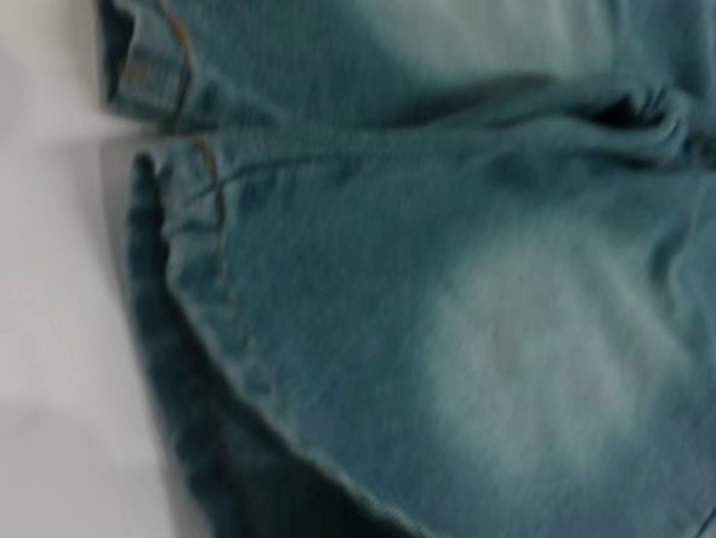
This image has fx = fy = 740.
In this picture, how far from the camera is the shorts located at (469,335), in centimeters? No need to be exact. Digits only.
25
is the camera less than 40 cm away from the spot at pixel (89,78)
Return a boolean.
true
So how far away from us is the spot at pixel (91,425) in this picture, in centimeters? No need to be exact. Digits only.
16
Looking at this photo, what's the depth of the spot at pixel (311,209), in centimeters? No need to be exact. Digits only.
21
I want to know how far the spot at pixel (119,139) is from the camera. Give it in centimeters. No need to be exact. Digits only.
18
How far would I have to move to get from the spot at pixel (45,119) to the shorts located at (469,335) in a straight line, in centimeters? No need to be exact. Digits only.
15
